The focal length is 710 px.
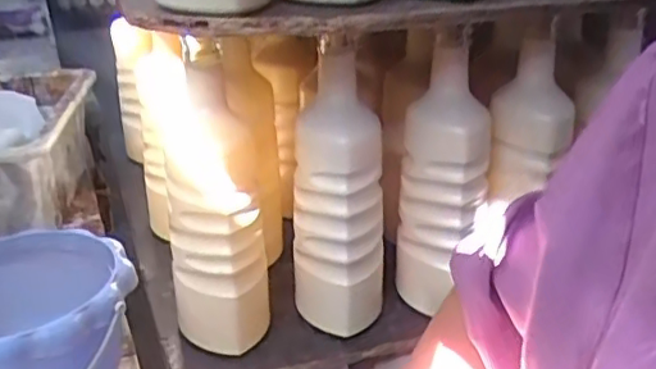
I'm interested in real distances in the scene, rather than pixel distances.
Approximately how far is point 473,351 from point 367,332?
0.651 ft

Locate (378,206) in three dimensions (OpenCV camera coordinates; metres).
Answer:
(0.040, 0.018, 0.556)

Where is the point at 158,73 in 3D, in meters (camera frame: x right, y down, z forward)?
(-0.168, -0.109, 0.706)

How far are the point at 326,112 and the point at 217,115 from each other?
0.082 meters

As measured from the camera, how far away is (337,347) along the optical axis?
1.877ft

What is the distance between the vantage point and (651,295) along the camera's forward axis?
238 millimetres

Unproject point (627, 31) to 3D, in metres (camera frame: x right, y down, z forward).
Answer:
(0.257, -0.132, 0.610)

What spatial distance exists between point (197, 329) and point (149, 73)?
0.270m

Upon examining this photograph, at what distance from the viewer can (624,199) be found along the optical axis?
0.895 ft

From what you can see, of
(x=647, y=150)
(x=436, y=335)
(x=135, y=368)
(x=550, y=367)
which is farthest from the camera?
(x=135, y=368)

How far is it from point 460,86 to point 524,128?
6.4cm

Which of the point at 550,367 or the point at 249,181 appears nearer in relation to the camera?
the point at 550,367

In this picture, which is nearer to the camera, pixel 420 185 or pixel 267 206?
pixel 420 185

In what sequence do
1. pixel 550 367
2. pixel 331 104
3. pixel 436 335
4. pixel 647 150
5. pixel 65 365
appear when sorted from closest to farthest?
pixel 647 150 → pixel 550 367 → pixel 436 335 → pixel 65 365 → pixel 331 104

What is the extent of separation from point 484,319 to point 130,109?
0.687 metres

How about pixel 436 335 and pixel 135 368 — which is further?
pixel 135 368

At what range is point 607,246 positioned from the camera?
11.04 inches

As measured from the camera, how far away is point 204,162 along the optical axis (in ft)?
2.118

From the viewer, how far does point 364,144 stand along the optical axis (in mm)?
534

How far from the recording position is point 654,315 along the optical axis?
23.6cm

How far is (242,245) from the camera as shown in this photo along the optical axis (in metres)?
0.525

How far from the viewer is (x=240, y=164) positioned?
48.1cm

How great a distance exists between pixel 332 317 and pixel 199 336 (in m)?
0.107
